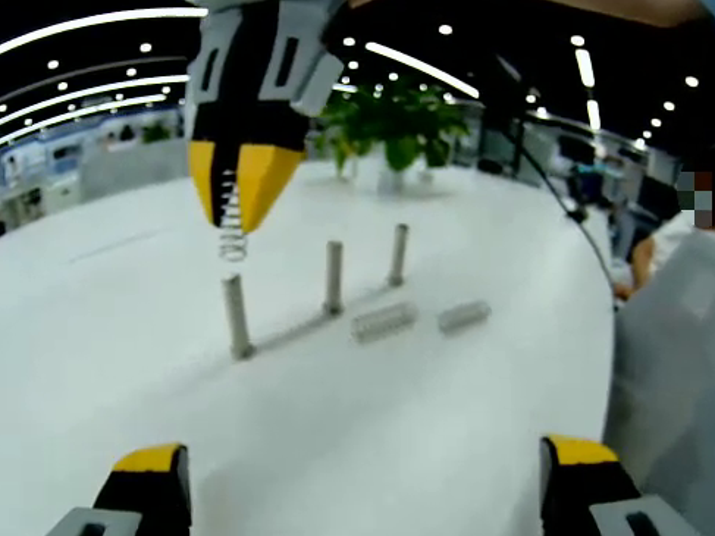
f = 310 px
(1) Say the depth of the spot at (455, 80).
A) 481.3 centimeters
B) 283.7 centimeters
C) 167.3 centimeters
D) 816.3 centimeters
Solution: A
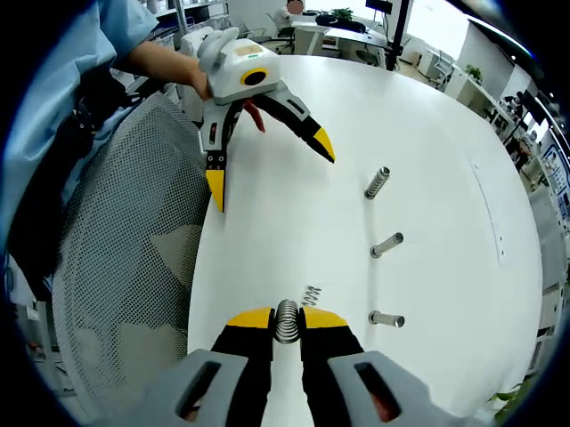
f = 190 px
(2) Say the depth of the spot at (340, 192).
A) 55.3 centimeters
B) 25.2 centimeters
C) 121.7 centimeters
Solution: B
